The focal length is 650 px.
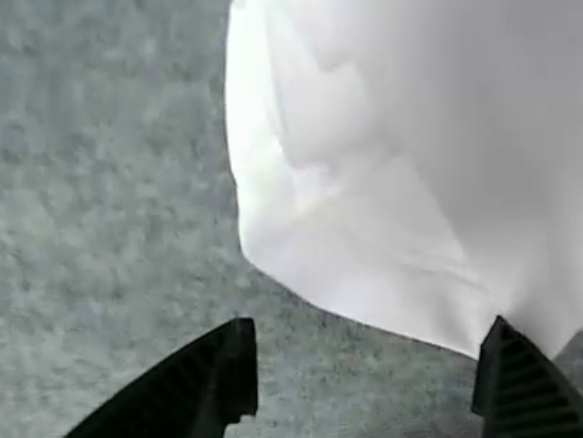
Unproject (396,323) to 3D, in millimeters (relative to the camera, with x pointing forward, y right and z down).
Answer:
(168, 27, 27)

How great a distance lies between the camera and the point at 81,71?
0.414 ft

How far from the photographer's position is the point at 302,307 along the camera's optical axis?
17.7cm

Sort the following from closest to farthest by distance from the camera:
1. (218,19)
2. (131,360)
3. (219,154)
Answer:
(218,19), (219,154), (131,360)

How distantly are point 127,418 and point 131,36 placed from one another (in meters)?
0.07

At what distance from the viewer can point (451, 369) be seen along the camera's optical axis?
0.647ft

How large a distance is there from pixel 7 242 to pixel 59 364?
4.9 cm

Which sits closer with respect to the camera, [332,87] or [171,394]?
[171,394]

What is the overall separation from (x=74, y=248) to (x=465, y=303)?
9.7 centimetres

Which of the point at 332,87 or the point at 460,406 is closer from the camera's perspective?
the point at 332,87

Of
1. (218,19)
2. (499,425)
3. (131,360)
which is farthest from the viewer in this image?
(131,360)

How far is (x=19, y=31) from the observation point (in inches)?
4.73

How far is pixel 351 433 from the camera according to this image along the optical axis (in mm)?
220

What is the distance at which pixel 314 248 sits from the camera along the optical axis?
0.16 metres

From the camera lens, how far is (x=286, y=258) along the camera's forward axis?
163mm

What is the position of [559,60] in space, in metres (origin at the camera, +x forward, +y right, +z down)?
(0.125, 0.051, -0.030)

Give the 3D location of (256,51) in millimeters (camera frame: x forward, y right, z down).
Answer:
(125, -7, -32)

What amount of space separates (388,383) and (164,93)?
4.65 inches

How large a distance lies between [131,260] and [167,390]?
6.1 cm

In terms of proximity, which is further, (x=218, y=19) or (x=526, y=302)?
(x=526, y=302)

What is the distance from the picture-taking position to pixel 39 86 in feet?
0.42

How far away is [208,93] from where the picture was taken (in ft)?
0.43
